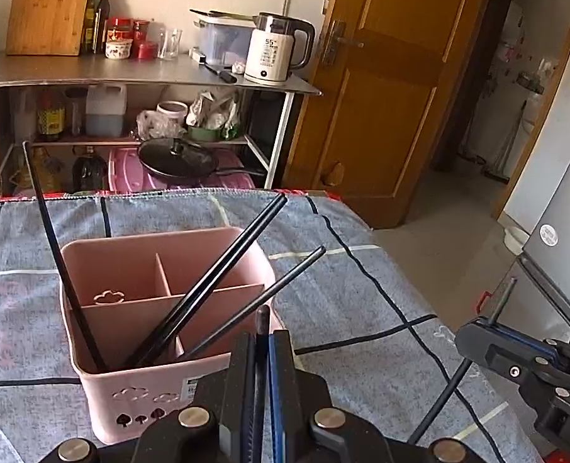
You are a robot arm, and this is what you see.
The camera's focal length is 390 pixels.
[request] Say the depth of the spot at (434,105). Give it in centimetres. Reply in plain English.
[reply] The distance between the lens and the spot at (434,105) is 168.3 centimetres.
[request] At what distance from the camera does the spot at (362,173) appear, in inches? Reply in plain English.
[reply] The estimated depth of the spot at (362,173) from the camera is 69.4 inches.
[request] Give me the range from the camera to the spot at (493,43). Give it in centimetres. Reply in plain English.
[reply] The distance between the lens and the spot at (493,43) is 259.6 centimetres.
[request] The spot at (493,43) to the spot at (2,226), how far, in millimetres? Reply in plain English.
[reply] The vector from the spot at (493,43) to the spot at (2,226) has a length of 3409 millimetres.
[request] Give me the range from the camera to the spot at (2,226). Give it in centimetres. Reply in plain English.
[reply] The estimated depth of the spot at (2,226) from the camera is 41.4 centimetres.
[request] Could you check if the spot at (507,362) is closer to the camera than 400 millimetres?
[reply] yes
